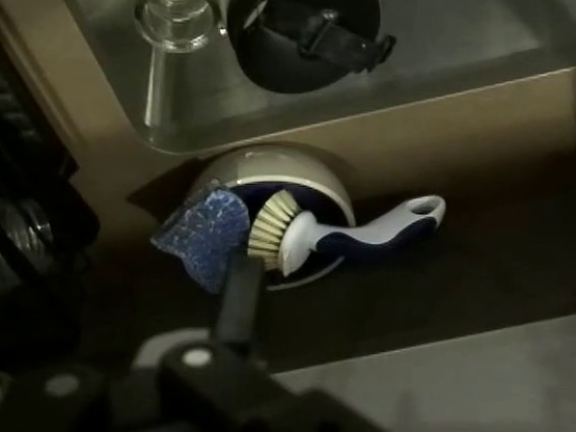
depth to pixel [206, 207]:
518 millimetres.
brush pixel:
[381, 235]
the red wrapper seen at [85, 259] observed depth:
Not visible.
